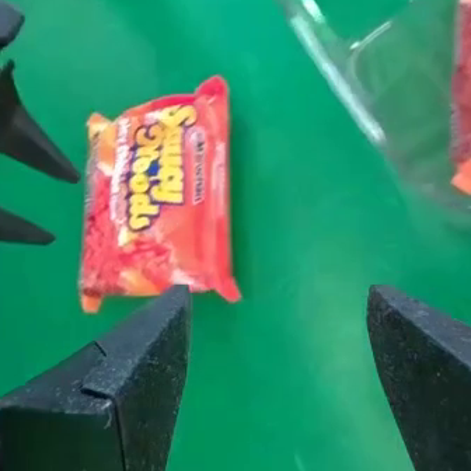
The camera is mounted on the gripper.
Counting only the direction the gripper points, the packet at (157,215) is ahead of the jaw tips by 0.186 m.
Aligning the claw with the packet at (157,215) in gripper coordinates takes 0.069 m left and 0.037 m down.
